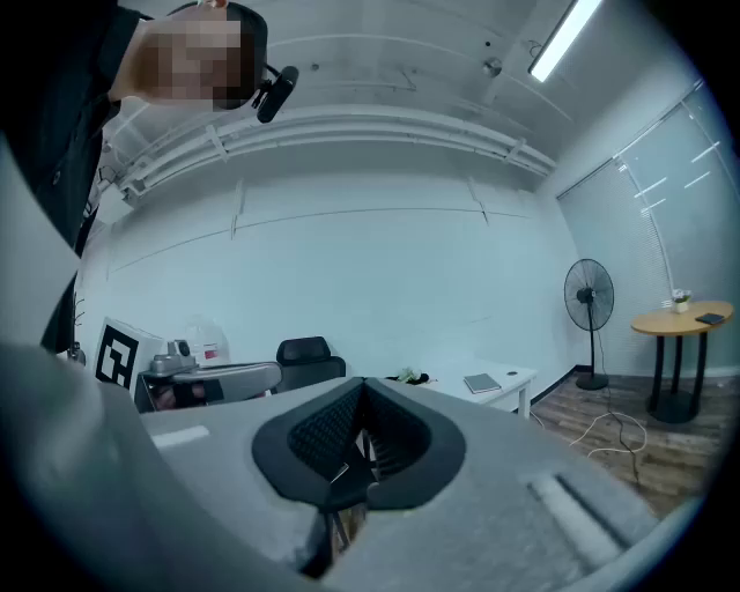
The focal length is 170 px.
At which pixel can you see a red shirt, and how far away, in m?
No red shirt in view

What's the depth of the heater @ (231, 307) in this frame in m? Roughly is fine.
No heater in this image

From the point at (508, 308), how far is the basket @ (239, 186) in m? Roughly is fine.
Not in this picture

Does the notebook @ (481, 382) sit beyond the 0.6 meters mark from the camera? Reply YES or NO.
YES

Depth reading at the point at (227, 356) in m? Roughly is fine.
1.1

